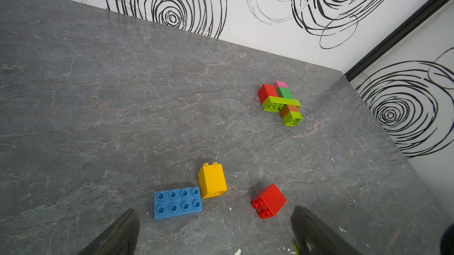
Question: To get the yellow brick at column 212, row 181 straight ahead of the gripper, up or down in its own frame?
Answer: down

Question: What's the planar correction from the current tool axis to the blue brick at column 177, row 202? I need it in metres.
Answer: 0.049 metres to the left and 0.106 metres down

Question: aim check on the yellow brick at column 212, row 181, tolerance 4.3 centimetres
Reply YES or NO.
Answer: NO

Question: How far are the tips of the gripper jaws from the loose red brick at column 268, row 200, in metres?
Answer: 0.199 metres

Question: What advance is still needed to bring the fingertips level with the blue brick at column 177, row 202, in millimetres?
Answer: 97 millimetres

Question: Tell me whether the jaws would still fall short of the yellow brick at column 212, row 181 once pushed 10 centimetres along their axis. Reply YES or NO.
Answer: YES

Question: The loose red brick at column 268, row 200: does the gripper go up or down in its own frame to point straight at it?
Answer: down

